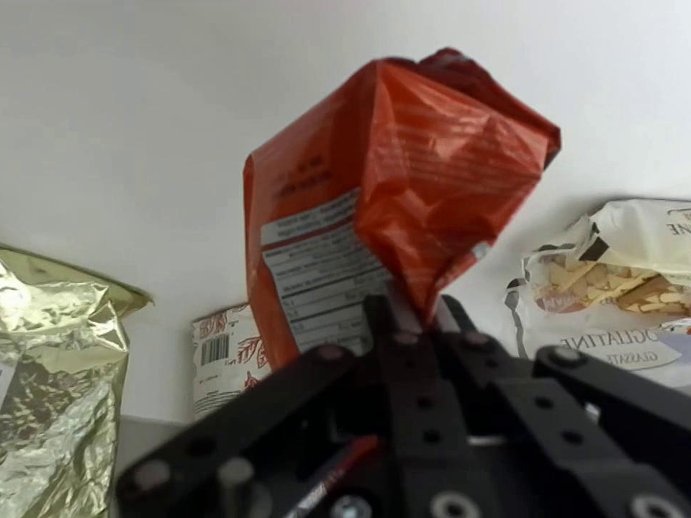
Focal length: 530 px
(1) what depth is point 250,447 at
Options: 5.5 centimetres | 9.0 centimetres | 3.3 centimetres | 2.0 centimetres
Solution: 9.0 centimetres
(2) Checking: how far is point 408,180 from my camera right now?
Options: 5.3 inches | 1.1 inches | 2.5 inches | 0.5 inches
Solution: 5.3 inches
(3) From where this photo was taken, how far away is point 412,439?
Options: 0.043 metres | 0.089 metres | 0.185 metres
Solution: 0.089 metres
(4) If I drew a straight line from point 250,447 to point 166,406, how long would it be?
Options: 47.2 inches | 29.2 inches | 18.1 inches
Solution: 18.1 inches
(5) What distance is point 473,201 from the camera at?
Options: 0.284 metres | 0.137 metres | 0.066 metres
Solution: 0.137 metres
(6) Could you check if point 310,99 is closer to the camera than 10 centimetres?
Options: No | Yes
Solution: No
